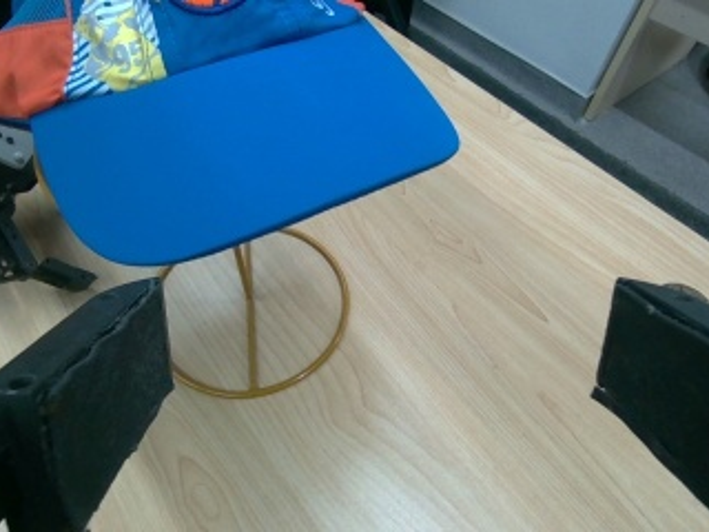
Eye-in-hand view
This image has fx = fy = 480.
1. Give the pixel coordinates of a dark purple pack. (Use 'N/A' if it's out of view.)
N/A
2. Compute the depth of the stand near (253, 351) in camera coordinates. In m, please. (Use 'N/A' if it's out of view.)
0.357m
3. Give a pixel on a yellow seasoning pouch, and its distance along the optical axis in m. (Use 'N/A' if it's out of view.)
N/A
